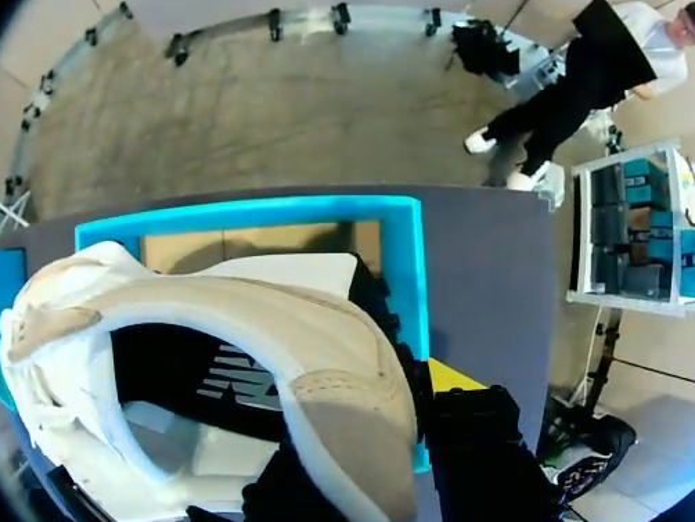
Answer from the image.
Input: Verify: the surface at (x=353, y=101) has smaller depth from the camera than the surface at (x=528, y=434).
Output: no
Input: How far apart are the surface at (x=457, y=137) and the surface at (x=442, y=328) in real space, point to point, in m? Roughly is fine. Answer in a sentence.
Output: A string stretched from the surface at (x=457, y=137) to the surface at (x=442, y=328) would measure 1.10 m.
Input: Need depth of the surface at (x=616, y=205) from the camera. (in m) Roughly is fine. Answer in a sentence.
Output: Measured from the camera, the surface at (x=616, y=205) is 0.98 m away.
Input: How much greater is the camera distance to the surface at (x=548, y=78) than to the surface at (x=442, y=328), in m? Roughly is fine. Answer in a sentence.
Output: Behind the surface at (x=442, y=328), at a greater camera distance, sits the surface at (x=548, y=78), by 0.84 m.
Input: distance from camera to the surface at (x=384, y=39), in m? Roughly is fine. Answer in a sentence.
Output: The distance from the camera to the surface at (x=384, y=39) is 1.15 m.
